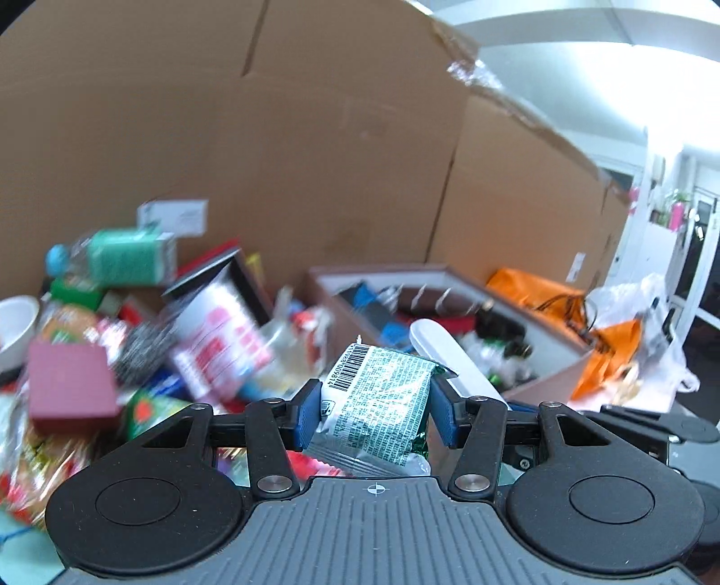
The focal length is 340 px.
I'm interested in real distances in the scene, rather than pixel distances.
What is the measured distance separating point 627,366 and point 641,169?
267.2 centimetres

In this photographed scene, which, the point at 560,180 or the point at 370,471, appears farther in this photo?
the point at 560,180

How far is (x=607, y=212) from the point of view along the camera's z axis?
0.880 metres

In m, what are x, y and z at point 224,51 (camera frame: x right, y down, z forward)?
(-0.162, -0.277, 0.261)

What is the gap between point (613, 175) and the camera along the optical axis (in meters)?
2.284

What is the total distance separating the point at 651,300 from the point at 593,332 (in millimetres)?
183

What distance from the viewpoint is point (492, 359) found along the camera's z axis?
33.8cm

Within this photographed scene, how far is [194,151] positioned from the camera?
0.304 meters

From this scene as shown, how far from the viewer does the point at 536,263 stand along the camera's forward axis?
743 millimetres

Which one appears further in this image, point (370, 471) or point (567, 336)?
point (567, 336)

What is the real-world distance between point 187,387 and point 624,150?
3.393 meters

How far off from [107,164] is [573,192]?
36.89 inches

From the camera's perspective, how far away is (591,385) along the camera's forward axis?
0.504 m

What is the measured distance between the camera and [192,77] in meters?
0.260

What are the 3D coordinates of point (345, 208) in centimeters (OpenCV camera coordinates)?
(-3.8, -13.1, 44.2)

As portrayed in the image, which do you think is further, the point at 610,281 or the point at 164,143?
the point at 610,281

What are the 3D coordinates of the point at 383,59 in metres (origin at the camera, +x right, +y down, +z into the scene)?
(0.013, -0.324, 0.357)

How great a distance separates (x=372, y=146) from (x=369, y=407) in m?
0.383

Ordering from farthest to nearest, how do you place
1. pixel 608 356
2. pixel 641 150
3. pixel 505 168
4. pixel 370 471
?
pixel 641 150 > pixel 608 356 > pixel 505 168 > pixel 370 471

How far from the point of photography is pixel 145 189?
0.292 metres

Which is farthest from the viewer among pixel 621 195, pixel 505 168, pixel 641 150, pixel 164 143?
pixel 641 150

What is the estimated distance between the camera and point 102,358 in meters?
0.208

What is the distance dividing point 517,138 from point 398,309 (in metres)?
0.419
